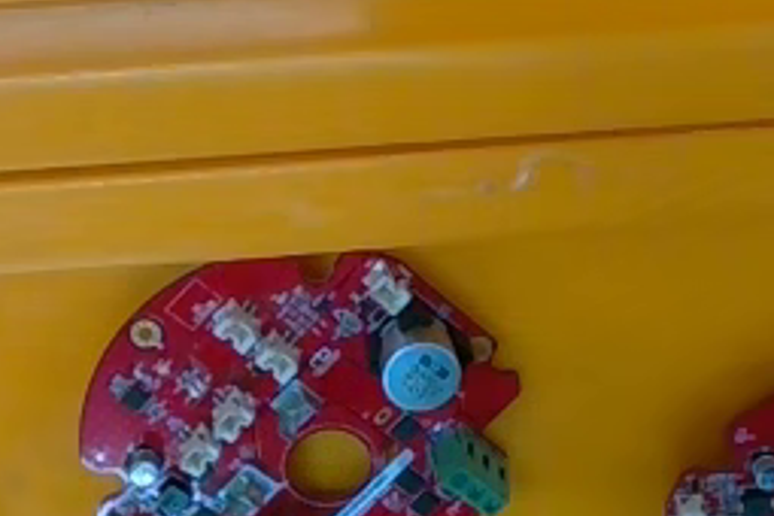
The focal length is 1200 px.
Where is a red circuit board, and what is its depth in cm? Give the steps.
Pixel: (168, 371)
Edge pixels: (83, 429), (484, 429)
Size in the image = 484 - 83 = 401 px
Actual size ~ 8.6 cm
Depth = focal length * actual size / size in the image = 1200 * 8.6 / 401 = 25.7 cm
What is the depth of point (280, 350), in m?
0.25
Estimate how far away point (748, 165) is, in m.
0.19
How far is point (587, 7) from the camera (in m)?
0.21
